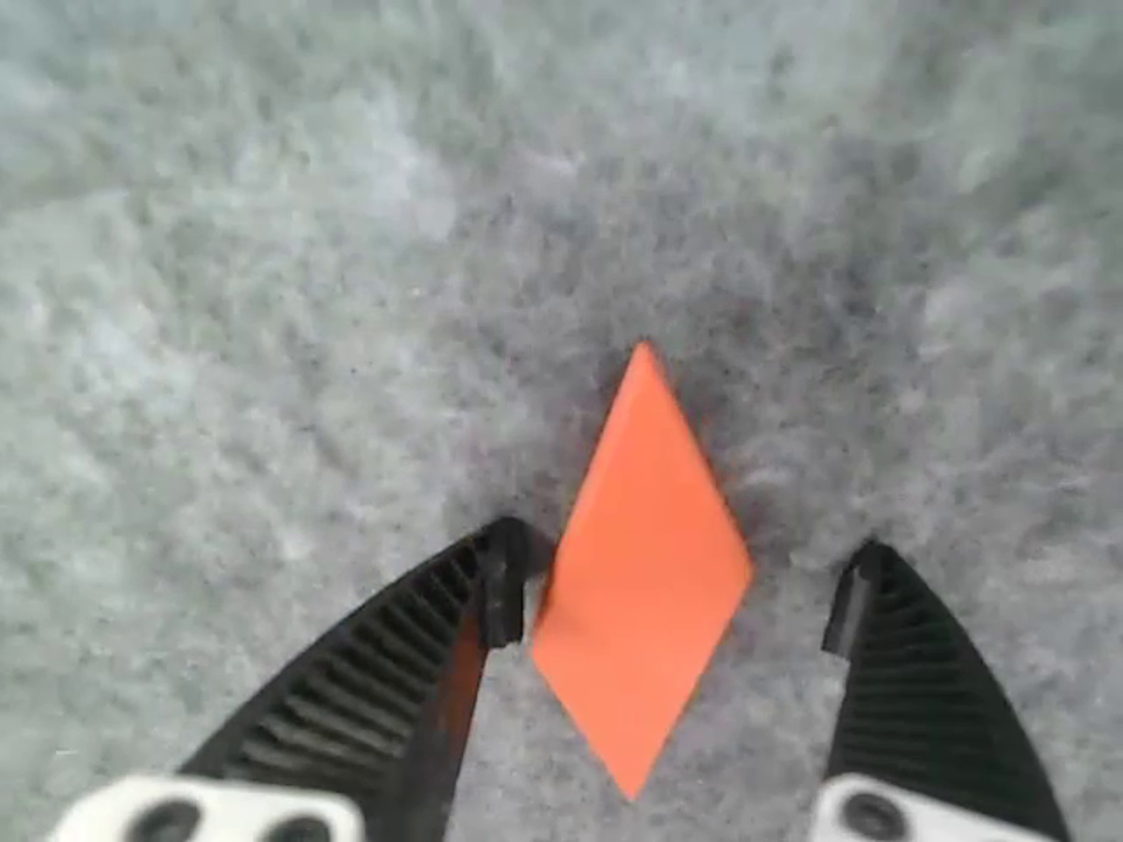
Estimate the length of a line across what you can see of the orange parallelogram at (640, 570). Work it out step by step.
Real size ≈ 2.6 cm
Endpoints: (560, 540), (737, 608)
Size in pixels = √((737 − 560)² + (608 − 540)²) = 190 px
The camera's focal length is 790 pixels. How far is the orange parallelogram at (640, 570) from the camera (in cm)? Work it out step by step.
Distance = focal length × real size / size in pixels = 790 × 2.6 / 190 = 10.8 cm
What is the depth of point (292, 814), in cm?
7.1
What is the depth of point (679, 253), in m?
0.097
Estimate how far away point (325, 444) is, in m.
0.109
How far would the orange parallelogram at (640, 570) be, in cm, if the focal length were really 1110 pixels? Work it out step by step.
Distance = focal length × real size / size in pixels = 1110 × 2.6 / 190 = 15.2 cm
